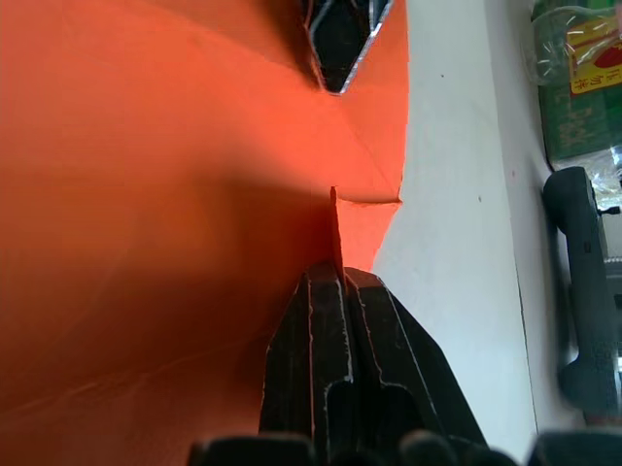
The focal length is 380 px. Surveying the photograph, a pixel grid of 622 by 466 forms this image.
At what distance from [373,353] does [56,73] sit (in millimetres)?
75

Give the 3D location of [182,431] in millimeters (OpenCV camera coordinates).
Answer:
(-25, 39, 73)

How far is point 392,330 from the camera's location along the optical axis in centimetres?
6.6

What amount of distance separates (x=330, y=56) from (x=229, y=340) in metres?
0.084

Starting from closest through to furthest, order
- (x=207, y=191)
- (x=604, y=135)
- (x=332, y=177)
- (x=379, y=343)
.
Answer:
(x=379, y=343) → (x=207, y=191) → (x=332, y=177) → (x=604, y=135)

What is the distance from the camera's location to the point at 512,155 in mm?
265

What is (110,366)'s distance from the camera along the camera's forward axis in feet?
0.221

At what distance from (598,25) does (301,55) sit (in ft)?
1.137

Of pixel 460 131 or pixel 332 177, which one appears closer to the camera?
pixel 332 177

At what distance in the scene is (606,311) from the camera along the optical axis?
251 millimetres

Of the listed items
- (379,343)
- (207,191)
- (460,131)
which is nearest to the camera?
(379,343)

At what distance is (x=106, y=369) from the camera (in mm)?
67

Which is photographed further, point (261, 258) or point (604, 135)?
point (604, 135)

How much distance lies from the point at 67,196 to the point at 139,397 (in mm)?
39

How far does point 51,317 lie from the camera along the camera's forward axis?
0.063 metres

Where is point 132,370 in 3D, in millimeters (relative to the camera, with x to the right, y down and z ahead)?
(-33, 26, 70)

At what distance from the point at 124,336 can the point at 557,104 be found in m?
0.398

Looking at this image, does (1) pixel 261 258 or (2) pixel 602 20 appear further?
(2) pixel 602 20

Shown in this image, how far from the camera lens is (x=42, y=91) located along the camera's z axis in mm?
66

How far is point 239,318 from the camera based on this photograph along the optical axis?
3.35 inches

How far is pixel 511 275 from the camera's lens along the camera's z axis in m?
0.222

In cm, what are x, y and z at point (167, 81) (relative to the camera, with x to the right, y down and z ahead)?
(-3.2, -3.3, 8.3)
